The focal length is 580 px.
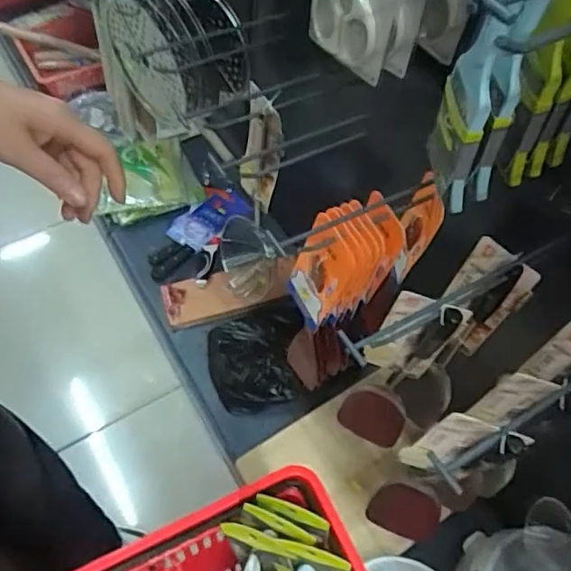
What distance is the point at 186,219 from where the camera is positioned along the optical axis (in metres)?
1.430

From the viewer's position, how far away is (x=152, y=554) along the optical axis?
566 mm

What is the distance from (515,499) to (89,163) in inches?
38.77

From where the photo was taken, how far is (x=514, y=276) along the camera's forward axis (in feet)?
2.119

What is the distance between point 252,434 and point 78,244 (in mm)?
746

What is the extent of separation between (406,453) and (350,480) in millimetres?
515

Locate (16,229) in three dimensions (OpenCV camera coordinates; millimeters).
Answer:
(-739, -154, 1573)

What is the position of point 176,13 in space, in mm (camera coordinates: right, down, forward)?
(-159, -396, 823)

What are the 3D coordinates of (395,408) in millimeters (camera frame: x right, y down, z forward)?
(157, 175, 840)

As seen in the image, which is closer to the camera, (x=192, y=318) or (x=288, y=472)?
(x=288, y=472)

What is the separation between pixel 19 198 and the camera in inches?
61.18

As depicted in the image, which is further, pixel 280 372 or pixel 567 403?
pixel 280 372

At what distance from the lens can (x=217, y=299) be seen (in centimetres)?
131.9

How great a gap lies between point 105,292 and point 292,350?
822 mm

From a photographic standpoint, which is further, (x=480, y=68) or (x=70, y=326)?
(x=70, y=326)

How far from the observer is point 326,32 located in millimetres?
671

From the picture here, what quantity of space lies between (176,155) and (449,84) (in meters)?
1.108

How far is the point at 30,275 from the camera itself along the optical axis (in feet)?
5.149

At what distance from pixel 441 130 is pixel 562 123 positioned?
0.422ft

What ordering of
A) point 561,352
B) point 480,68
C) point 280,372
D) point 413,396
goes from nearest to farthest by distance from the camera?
point 480,68 → point 561,352 → point 413,396 → point 280,372

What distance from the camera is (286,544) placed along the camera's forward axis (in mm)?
558

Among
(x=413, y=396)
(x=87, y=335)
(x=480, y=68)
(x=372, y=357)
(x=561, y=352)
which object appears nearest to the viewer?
(x=480, y=68)

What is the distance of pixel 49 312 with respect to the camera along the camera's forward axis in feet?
5.120
